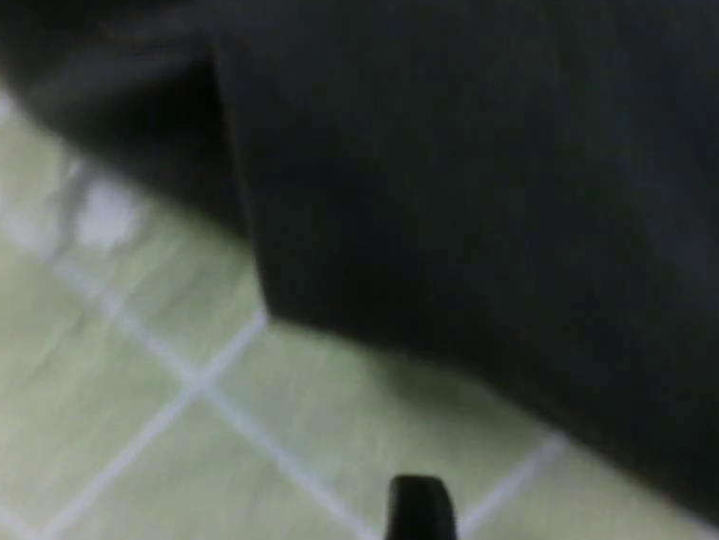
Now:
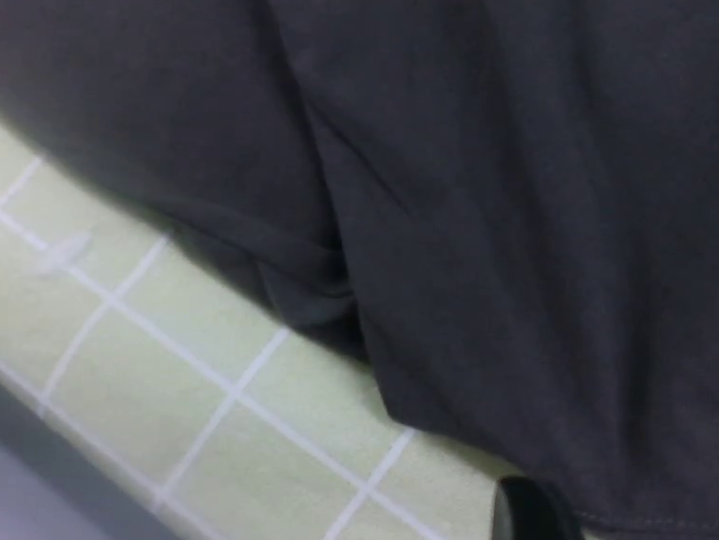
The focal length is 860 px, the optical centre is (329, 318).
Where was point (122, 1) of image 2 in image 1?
out of view
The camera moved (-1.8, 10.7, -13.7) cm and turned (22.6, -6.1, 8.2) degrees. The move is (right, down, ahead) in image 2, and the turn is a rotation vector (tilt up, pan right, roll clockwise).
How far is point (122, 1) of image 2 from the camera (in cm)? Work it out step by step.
Same point in image 1: out of view, so can't triangulate
Depth ≈ 27.6 cm
